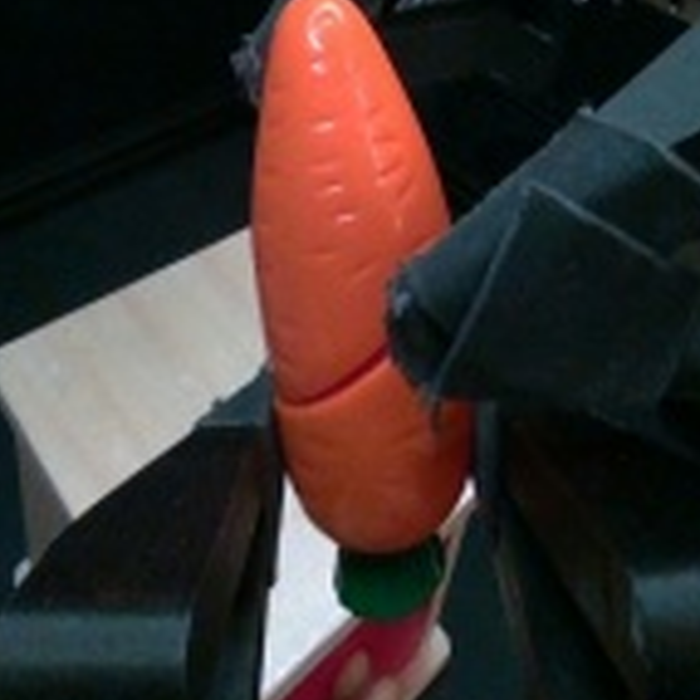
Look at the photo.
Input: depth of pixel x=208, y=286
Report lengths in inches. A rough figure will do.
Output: 13 in.
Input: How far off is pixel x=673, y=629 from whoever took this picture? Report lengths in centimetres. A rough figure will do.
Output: 7 cm.
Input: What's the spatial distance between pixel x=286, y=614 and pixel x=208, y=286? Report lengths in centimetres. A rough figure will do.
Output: 13 cm.
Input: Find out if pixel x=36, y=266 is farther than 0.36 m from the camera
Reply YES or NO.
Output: YES.
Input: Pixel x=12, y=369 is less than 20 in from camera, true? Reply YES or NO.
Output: YES.
